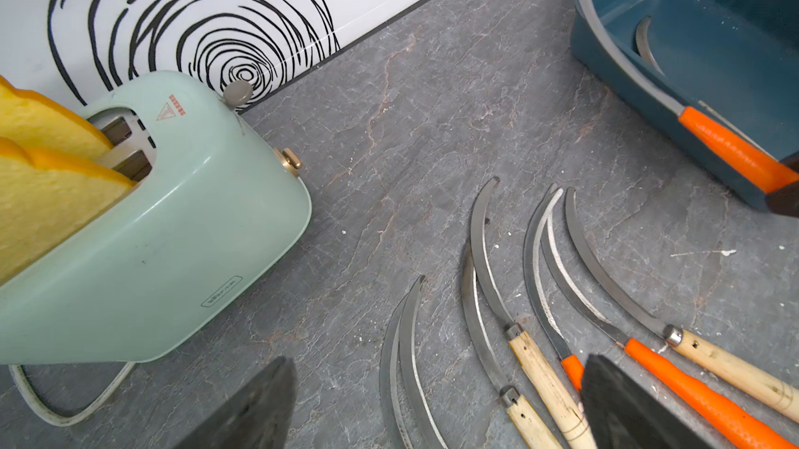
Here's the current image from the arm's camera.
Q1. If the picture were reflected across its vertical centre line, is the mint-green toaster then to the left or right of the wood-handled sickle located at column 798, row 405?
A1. Right

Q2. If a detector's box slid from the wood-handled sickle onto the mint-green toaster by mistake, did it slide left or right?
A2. Left

